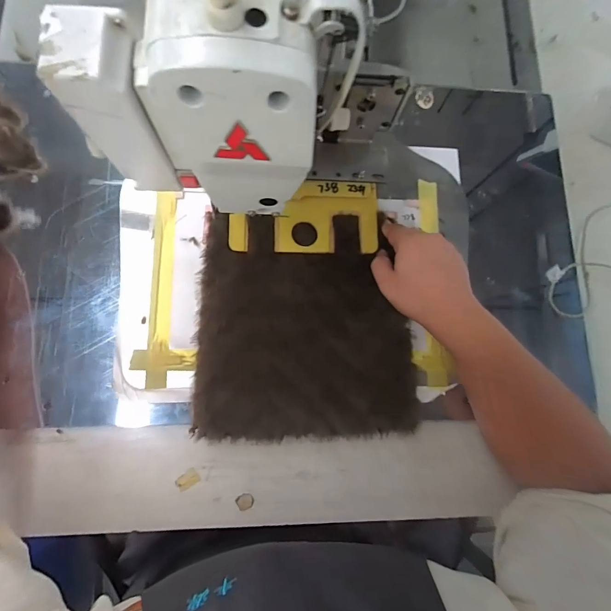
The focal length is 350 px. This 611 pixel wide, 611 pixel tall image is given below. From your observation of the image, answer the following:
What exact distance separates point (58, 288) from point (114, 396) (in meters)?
0.144

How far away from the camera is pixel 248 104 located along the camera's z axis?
0.204m

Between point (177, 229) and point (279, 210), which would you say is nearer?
point (279, 210)

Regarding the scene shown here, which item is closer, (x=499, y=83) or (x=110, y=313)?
(x=110, y=313)

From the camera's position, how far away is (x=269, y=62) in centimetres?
18.8

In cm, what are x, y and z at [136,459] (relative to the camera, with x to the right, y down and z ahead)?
(-19.0, 17.4, 39.4)

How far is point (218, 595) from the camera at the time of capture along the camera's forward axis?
0.875 feet

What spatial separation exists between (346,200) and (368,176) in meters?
0.043

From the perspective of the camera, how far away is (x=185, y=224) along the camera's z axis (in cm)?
43.1

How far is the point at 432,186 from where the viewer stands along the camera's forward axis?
1.535 feet

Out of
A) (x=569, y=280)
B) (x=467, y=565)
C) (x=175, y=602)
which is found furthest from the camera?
(x=467, y=565)

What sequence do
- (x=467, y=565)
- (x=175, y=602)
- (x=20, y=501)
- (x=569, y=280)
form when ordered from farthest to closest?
(x=467, y=565) → (x=569, y=280) → (x=20, y=501) → (x=175, y=602)

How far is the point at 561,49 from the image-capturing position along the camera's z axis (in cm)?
58.3

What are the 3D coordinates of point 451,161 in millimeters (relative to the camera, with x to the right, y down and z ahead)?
(199, -197, 478)

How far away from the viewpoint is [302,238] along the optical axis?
16.90 inches

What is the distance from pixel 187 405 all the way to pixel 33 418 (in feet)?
0.566

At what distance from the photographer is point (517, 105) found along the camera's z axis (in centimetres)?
49.7

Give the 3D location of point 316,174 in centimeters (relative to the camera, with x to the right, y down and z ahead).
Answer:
(1.4, -16.4, 43.7)

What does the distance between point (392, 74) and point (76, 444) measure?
20.84 inches

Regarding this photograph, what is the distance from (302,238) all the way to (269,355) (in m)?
0.148

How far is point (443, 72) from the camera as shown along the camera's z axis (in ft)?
1.703

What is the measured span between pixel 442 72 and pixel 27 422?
28.14 inches

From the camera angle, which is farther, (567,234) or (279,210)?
(567,234)
